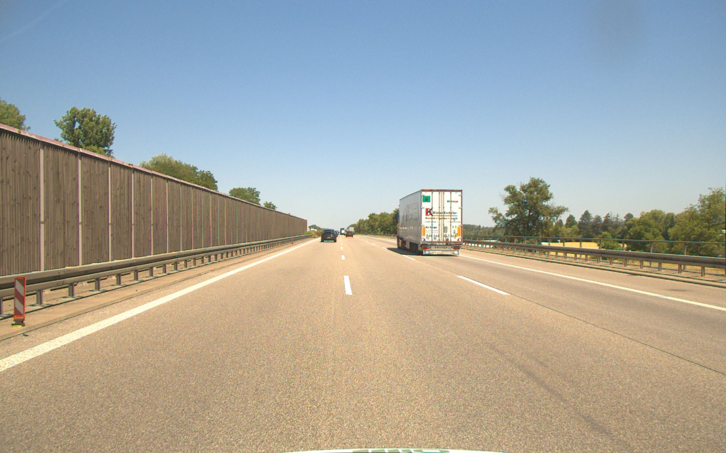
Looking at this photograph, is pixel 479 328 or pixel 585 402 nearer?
pixel 585 402

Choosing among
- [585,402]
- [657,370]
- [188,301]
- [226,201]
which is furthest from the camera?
[226,201]

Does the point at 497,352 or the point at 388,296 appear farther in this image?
the point at 388,296

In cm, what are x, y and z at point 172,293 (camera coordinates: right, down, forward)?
(-453, 157, 1410)

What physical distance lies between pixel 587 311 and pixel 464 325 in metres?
3.13

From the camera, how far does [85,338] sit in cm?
840

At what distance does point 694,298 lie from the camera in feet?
46.1

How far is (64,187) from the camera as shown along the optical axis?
1471 cm

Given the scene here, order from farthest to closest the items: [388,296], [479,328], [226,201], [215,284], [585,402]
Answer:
[226,201] > [215,284] > [388,296] > [479,328] > [585,402]

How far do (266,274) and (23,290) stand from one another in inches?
420

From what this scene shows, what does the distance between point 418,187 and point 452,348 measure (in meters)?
29.8

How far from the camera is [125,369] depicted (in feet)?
21.7

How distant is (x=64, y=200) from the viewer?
47.9 ft

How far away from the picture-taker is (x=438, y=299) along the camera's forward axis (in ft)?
43.7

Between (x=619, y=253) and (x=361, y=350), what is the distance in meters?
20.0

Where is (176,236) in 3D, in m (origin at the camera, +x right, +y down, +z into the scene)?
(-7.76, 0.53, 24.53)

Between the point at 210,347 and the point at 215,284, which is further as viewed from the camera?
the point at 215,284

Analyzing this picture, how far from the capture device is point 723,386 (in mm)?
5972

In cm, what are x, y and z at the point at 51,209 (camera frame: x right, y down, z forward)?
(-725, -29, 1394)

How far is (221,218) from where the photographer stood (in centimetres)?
3398

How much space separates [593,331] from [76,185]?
12.6 meters

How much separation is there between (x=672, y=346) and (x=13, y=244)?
12.1 metres

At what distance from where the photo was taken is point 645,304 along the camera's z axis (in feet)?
42.0
